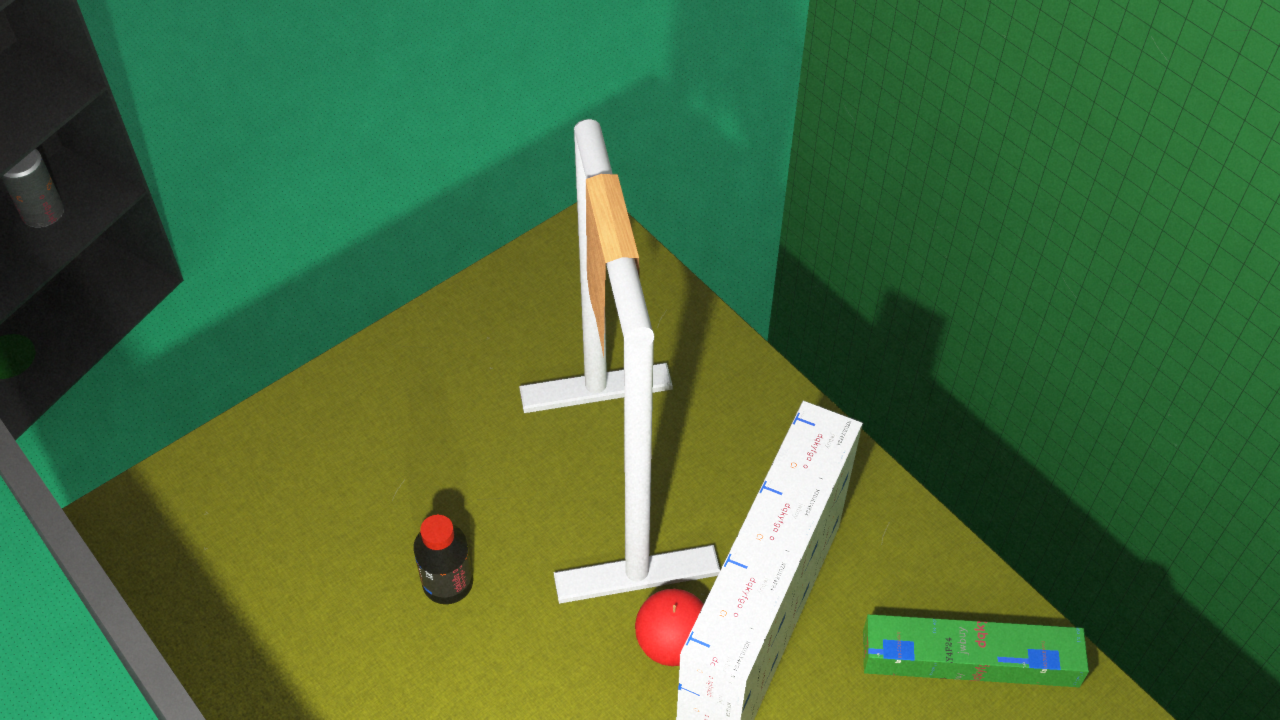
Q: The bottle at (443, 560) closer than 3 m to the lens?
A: yes
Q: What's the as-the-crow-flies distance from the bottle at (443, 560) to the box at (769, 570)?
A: The distance separating the bottle at (443, 560) and the box at (769, 570) is roughly 0.32 m.
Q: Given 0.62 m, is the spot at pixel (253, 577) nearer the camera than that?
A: no
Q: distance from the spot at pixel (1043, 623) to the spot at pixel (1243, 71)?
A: As the crow flies, the spot at pixel (1043, 623) to the spot at pixel (1243, 71) is 0.55 m.
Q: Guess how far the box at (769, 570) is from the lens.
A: The picture puts the box at (769, 570) at a depth of 1.26 m.
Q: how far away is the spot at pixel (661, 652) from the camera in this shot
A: From the look of it, the spot at pixel (661, 652) is 1.37 m from the camera.
